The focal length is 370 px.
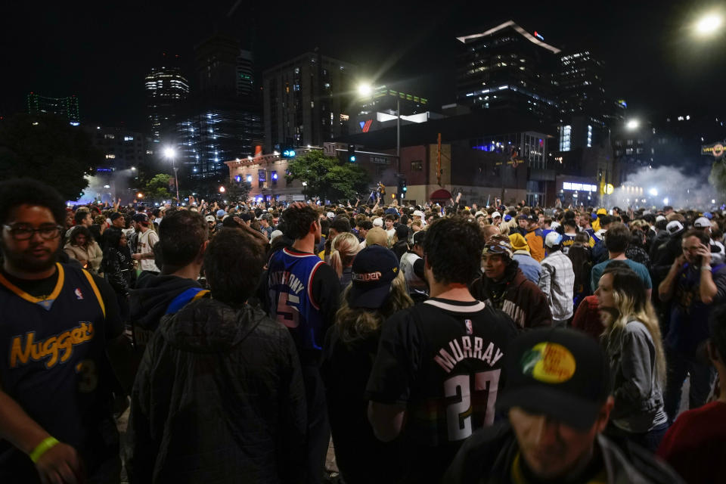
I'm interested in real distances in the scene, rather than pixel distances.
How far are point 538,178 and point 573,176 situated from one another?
13.4 m

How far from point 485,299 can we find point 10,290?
405cm

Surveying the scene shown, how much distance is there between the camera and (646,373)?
2.81m

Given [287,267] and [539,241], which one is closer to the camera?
[287,267]

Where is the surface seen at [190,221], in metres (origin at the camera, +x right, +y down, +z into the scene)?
(-1.29, -0.16, 2.79)

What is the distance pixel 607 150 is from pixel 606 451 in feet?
313

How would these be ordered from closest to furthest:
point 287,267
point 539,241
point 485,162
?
point 287,267
point 539,241
point 485,162

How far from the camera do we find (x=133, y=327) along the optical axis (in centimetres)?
264

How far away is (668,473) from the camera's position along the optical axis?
3.49 feet

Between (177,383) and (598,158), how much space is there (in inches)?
3700

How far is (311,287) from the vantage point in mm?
3688

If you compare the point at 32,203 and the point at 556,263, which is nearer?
the point at 32,203

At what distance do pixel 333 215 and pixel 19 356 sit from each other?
1097 centimetres

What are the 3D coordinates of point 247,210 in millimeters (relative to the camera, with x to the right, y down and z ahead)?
(-4712, -1282, 15188)

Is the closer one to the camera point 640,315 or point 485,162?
point 640,315

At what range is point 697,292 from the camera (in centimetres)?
421

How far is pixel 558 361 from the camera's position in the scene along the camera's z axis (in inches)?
45.4

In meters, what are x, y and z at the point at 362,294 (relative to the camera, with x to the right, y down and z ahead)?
(0.00, 0.39, 2.75)

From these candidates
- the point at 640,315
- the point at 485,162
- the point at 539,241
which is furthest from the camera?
the point at 485,162

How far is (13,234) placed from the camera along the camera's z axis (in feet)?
7.11

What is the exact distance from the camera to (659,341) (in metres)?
2.96

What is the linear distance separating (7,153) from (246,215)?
1354 inches

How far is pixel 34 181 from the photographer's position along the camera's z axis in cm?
228
